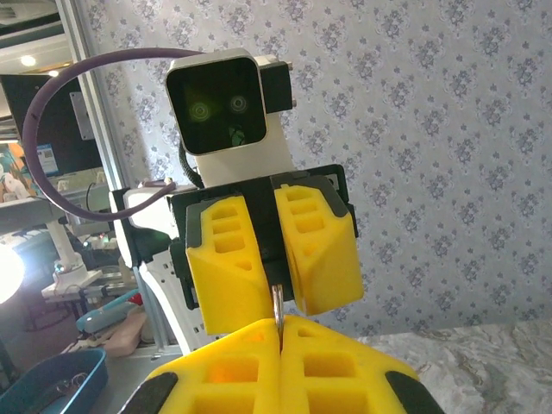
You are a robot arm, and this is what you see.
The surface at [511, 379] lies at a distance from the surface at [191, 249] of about 65.0 centimeters.
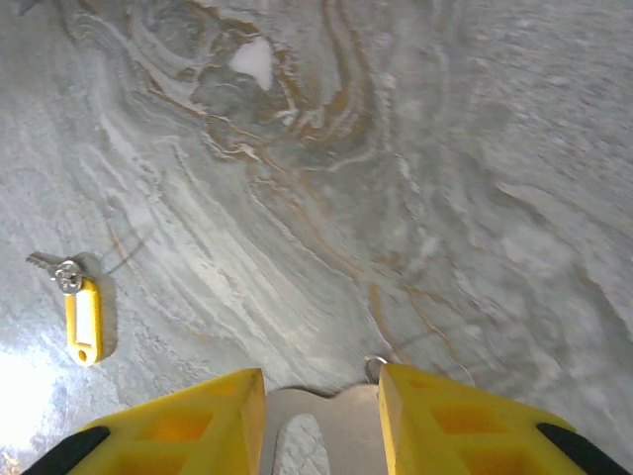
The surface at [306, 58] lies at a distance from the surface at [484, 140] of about 7.6 centimeters.
